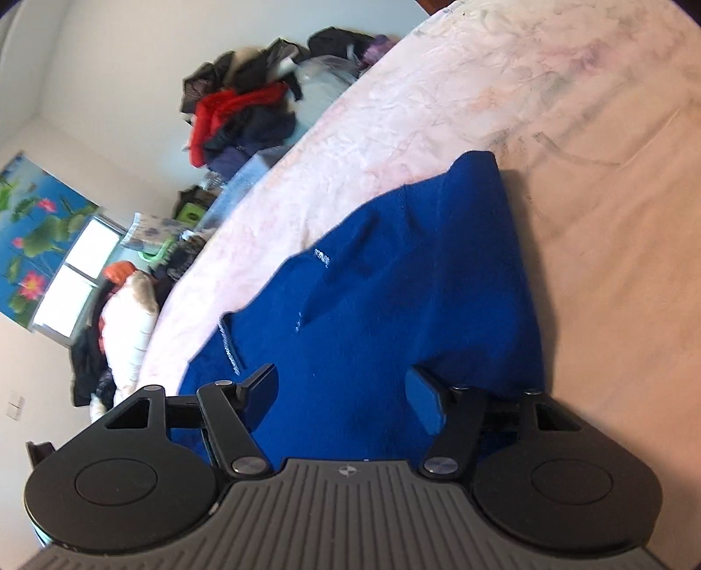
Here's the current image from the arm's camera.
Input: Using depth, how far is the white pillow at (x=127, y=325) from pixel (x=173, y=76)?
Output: 81.4in
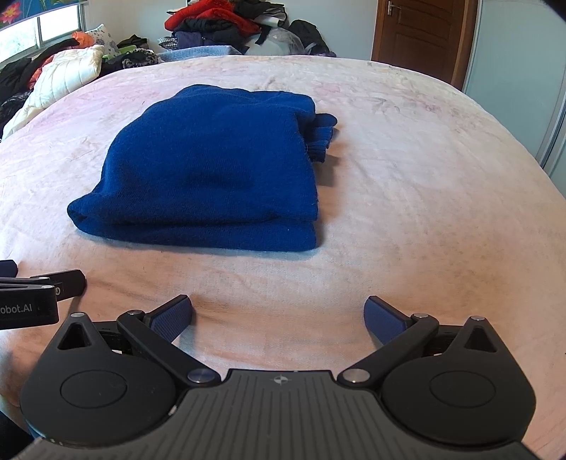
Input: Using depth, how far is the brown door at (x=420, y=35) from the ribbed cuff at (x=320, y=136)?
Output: 97.8in
